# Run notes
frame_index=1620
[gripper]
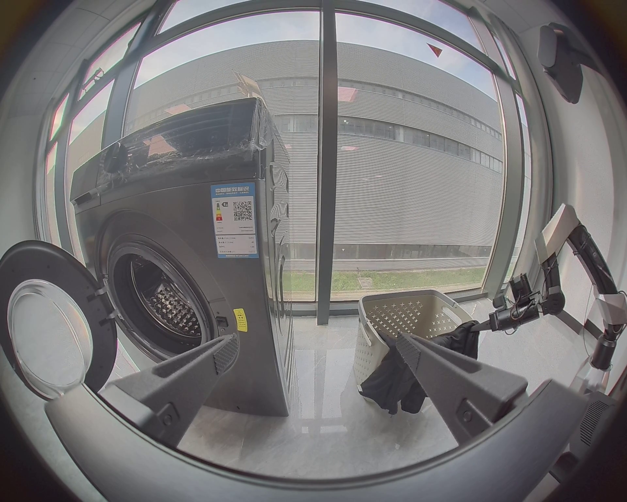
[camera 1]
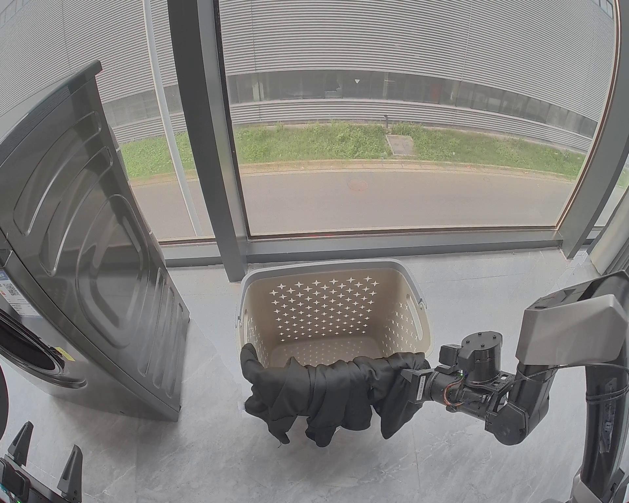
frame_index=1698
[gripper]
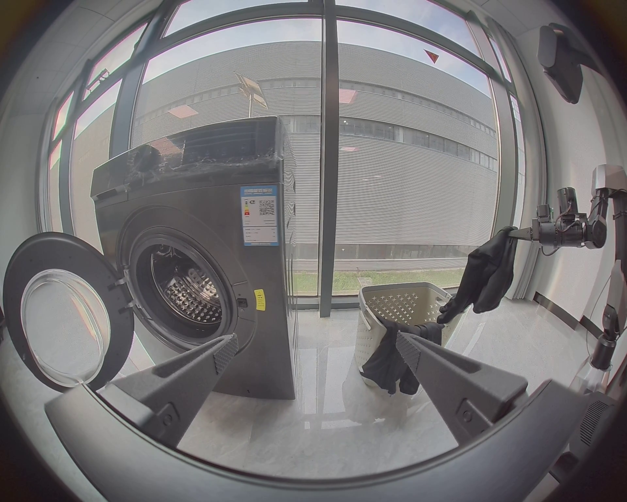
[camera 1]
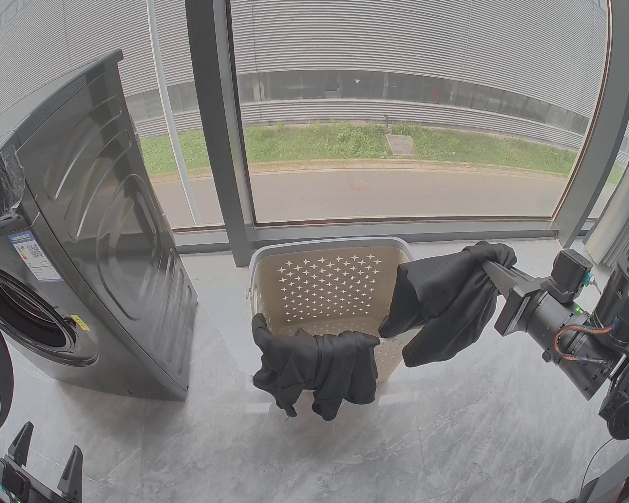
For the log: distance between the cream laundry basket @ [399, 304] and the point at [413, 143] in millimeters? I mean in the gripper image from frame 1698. about 936 millimeters
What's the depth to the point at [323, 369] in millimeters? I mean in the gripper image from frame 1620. about 660 millimeters
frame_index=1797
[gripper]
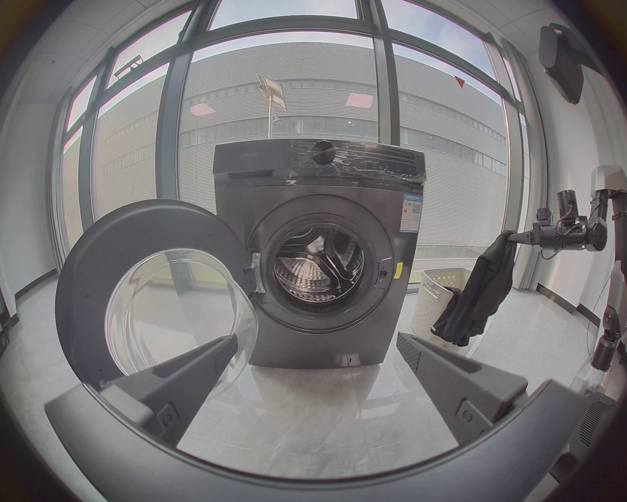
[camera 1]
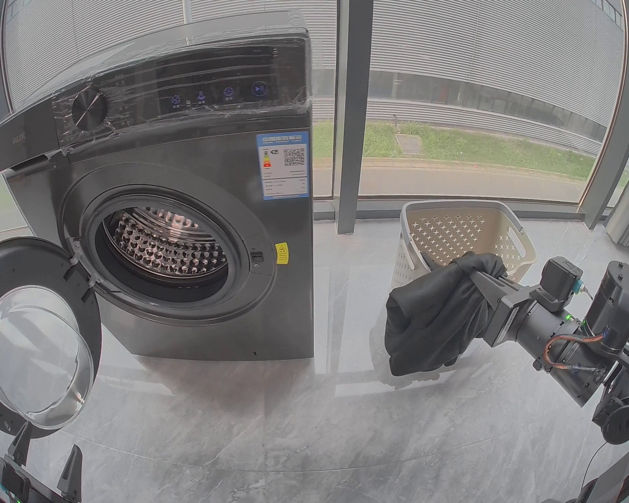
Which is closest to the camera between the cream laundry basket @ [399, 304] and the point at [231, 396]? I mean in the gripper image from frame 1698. the point at [231, 396]
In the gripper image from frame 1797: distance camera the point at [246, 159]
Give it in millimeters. about 385 millimeters
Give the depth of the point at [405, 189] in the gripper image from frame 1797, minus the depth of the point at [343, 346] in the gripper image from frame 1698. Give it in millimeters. -366 millimeters
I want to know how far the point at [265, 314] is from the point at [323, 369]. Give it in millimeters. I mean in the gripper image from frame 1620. about 574 millimeters
